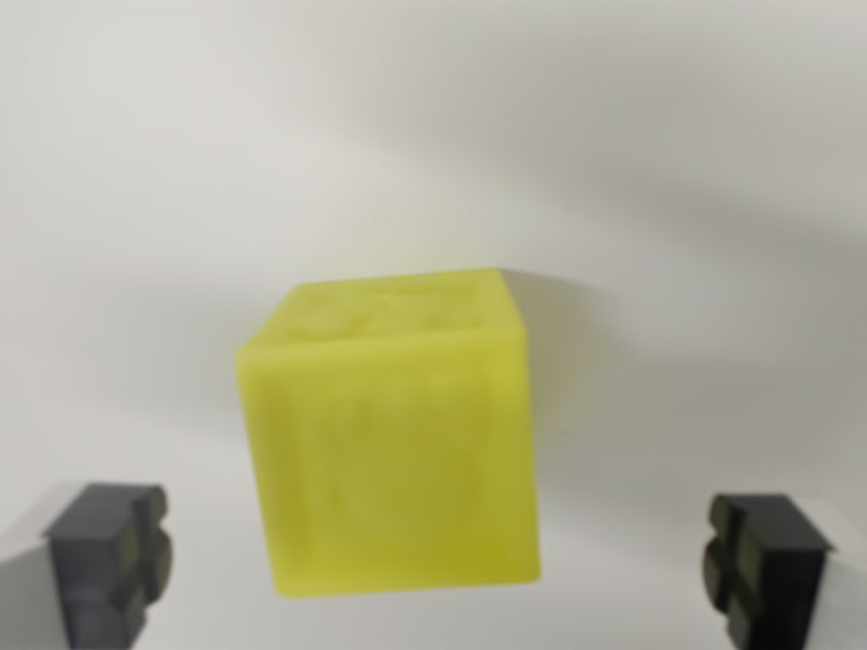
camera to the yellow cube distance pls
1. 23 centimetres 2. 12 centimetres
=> 2
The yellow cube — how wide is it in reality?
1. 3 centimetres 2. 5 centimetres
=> 2
